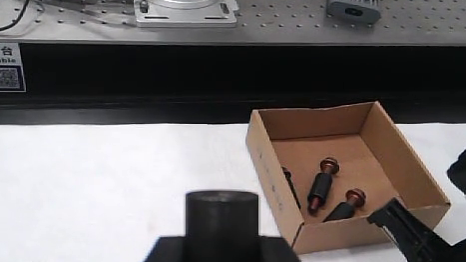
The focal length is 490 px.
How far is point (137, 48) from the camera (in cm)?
57.3
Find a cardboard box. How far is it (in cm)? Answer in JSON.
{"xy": [405, 156], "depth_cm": 50.1}
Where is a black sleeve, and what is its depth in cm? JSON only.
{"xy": [221, 221], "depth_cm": 10.6}
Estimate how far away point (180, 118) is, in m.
0.599
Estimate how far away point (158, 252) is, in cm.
10.5
